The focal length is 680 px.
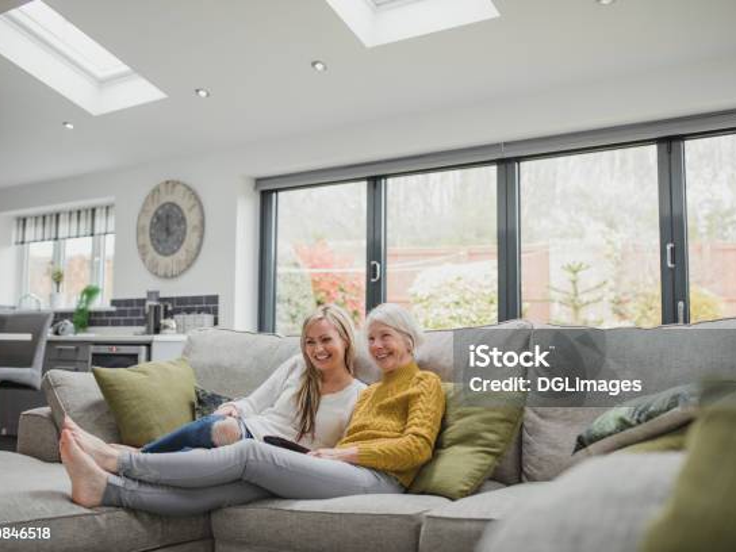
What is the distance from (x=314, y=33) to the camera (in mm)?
4029

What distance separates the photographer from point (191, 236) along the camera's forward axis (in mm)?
5638

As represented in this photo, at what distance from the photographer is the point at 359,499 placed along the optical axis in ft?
6.43

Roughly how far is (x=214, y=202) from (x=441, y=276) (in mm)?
2048

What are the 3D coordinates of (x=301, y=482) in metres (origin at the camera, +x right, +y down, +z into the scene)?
(-0.20, 0.62, 2.03)

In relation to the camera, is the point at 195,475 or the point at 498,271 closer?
the point at 195,475

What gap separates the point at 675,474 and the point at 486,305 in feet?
13.5

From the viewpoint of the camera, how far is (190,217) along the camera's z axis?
5669 millimetres

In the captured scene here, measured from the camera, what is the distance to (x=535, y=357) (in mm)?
2342

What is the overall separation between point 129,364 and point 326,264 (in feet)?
5.45

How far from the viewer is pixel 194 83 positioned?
4755mm

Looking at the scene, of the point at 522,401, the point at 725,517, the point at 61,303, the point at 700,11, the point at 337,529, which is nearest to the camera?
the point at 725,517

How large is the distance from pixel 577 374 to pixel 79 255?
5989 mm

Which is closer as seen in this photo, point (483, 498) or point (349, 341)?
point (483, 498)

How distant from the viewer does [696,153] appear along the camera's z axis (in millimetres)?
3903

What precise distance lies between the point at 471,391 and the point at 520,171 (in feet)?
8.16

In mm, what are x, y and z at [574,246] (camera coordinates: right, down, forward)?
(1302, -184, 4245)

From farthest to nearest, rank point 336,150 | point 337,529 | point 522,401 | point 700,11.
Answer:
point 336,150 > point 700,11 > point 522,401 > point 337,529

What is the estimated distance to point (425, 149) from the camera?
4619 mm

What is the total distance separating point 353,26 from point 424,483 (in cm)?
281

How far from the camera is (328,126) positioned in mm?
4958

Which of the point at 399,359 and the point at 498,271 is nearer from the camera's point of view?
the point at 399,359

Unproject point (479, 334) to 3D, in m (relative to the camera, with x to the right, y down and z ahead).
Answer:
(0.40, 0.21, 2.42)
